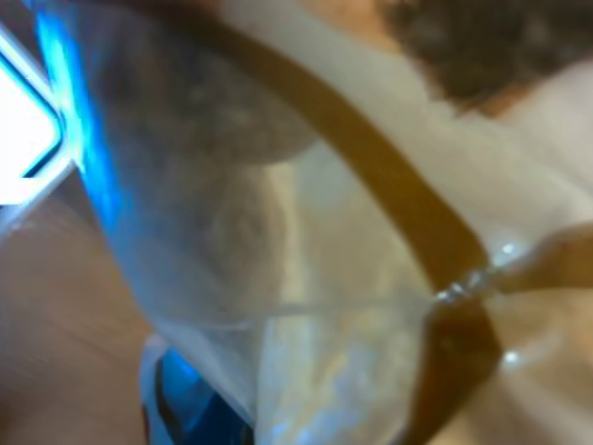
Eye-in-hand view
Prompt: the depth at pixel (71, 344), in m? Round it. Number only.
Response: 0.25

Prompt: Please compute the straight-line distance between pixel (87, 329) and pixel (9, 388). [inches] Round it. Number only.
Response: 2

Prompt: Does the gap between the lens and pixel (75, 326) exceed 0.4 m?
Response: Nope.

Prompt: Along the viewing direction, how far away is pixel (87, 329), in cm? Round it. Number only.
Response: 26

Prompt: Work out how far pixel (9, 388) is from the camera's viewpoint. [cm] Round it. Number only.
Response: 21

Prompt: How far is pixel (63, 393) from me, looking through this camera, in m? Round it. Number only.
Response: 0.23

